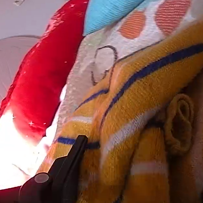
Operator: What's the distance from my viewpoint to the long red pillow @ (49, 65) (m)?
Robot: about 0.691 metres
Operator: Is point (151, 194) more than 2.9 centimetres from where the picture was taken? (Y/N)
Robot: Y
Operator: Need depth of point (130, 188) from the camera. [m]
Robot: about 0.076 metres
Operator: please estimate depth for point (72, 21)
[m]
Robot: about 0.759 metres
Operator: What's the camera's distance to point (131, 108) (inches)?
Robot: about 3.3 inches
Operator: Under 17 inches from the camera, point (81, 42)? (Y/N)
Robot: N
